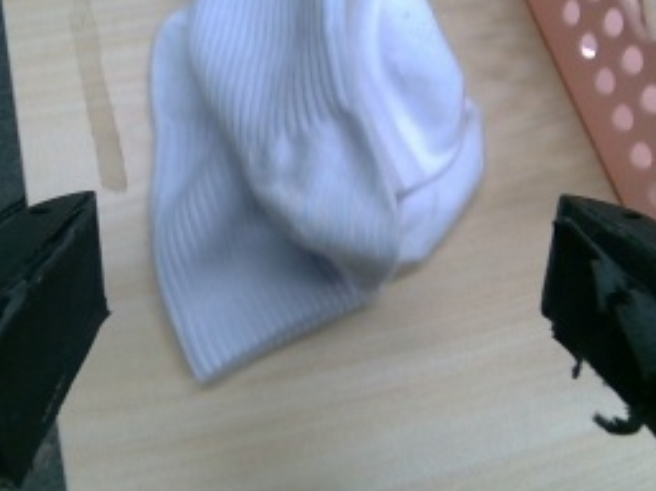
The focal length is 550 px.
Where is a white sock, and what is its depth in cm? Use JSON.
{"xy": [316, 120], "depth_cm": 15.8}
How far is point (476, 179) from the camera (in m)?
0.21
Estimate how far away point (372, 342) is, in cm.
19.6
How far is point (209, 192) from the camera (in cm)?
19.6
